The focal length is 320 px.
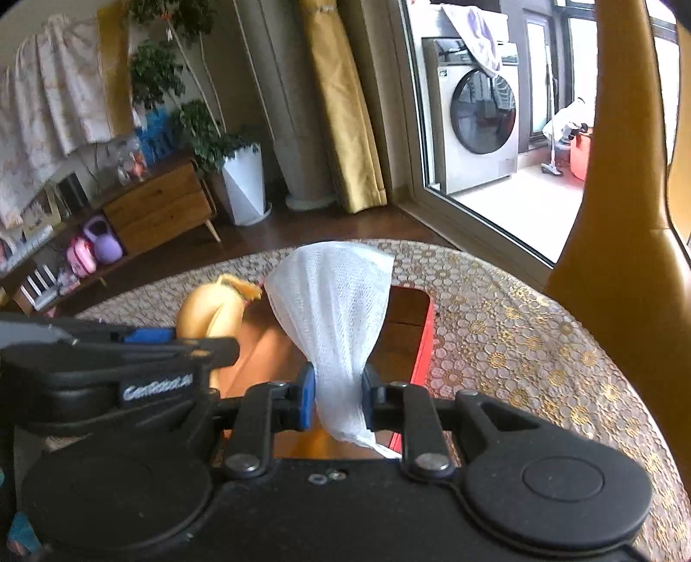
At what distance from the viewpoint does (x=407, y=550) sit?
37mm

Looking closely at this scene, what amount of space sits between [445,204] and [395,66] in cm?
62.8

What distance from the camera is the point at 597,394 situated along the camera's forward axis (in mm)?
218

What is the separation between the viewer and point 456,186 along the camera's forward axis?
1533 millimetres

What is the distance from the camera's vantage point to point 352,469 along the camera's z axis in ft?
0.18

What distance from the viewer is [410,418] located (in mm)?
75

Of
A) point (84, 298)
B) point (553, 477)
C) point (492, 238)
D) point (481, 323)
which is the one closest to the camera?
point (553, 477)

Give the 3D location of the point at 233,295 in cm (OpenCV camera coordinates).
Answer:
(-6.9, 0.1, 20.2)

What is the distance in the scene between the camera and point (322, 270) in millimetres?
154

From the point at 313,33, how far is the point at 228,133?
0.66m

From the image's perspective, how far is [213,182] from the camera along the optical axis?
1.46 m

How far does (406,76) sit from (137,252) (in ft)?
4.95

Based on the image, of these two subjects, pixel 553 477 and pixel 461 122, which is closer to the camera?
pixel 553 477

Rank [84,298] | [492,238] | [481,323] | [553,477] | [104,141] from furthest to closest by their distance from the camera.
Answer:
[84,298] → [104,141] → [492,238] → [481,323] → [553,477]

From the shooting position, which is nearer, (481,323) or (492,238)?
(481,323)

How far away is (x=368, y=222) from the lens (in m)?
1.45

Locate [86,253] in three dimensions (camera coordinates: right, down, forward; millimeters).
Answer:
(-1331, -213, 1290)

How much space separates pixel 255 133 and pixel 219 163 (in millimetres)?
302

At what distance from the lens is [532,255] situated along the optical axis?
0.91m

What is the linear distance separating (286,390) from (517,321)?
0.29 metres

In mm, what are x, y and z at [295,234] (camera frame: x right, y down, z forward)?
(-212, -286, 1496)

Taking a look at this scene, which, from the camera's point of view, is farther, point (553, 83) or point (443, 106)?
point (553, 83)

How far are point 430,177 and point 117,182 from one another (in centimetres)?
162.7
